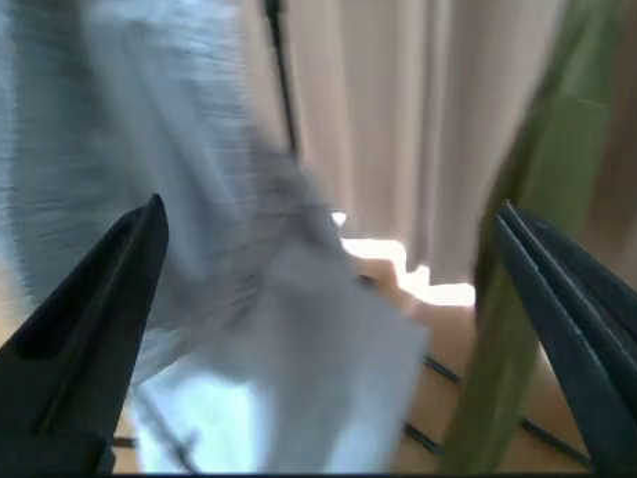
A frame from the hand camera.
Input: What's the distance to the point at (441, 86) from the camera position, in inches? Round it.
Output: 32in.
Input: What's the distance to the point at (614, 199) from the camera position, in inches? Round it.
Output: 29in.
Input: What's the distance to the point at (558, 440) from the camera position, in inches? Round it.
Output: 34in.
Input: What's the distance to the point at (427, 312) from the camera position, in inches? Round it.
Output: 44in.
